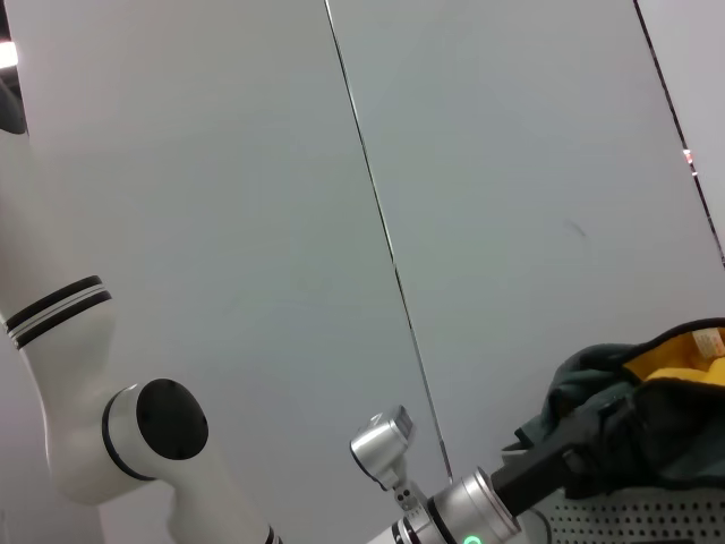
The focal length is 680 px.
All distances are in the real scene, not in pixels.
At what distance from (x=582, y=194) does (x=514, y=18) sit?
227 mm

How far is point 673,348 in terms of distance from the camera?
0.628m

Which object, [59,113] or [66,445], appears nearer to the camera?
[66,445]

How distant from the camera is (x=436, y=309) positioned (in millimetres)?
821

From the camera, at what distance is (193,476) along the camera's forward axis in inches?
18.18

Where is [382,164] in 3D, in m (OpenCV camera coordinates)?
(0.015, -0.133, 0.836)

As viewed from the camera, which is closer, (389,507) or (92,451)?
(92,451)

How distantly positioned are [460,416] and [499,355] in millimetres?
85

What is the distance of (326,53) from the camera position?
842 millimetres

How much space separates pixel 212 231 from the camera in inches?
32.69

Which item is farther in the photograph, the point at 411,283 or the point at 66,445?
the point at 411,283

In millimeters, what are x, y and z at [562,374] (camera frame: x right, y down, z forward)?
(197, 103, 705)

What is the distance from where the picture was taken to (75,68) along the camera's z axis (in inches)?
33.49

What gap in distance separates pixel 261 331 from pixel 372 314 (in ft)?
0.440

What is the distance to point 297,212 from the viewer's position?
2.734 ft

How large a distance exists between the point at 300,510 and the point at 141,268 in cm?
34.1

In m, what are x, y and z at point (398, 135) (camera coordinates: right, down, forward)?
(0.034, -0.169, 0.836)

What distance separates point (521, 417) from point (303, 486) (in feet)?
0.875

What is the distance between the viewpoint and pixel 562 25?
828 mm

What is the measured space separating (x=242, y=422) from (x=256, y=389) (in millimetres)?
40

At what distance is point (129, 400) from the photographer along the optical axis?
450 millimetres
